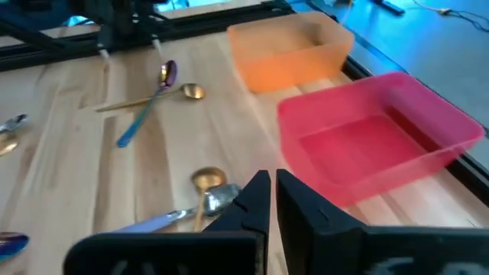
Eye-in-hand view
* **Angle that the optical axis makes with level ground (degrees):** 47
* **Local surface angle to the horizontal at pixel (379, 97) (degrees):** 80
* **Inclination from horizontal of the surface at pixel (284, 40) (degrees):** 84
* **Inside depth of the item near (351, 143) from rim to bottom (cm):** 6.8
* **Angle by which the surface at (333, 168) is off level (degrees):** 1
